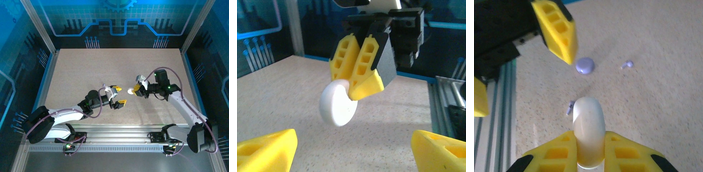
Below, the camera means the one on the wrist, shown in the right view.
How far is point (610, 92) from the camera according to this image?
33.2cm

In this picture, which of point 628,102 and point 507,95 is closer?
point 628,102

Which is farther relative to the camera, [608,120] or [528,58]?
[528,58]

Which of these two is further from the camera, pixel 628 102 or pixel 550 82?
pixel 550 82

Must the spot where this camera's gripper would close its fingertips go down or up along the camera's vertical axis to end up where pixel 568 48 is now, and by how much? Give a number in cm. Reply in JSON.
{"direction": "up", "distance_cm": 6.8}

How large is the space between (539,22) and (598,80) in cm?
23.4

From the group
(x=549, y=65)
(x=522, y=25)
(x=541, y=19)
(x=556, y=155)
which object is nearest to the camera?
(x=556, y=155)

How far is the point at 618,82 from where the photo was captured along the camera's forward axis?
345mm

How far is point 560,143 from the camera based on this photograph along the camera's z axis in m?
0.074

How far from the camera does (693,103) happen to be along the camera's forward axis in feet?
0.964

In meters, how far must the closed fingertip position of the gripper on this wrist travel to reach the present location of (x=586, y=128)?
0.017

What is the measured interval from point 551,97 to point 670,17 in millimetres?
472

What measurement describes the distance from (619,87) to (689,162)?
19.1cm

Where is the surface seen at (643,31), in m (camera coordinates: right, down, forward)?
(0.173, -0.178, 0.445)

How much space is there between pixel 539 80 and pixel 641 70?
0.886ft

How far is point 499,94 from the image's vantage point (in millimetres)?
370

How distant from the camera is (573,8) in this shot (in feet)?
1.919

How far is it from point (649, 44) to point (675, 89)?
164 millimetres

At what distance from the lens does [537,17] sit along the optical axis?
13.1 centimetres

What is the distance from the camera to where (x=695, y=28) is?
1.396ft

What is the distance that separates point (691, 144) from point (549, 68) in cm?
37.0

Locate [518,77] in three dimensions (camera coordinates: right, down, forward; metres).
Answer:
(-0.199, -0.028, 0.395)

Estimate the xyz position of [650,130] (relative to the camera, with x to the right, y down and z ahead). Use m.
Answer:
(0.121, 0.084, 0.273)

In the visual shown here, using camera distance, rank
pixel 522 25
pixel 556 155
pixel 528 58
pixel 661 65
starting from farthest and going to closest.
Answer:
1. pixel 528 58
2. pixel 661 65
3. pixel 522 25
4. pixel 556 155

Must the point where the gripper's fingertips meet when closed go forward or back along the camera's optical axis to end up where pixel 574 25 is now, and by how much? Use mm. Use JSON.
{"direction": "forward", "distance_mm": 37}

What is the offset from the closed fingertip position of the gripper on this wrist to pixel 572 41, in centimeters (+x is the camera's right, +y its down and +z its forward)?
(-1.6, -7.5, 3.3)

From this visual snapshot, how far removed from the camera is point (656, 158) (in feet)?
0.193
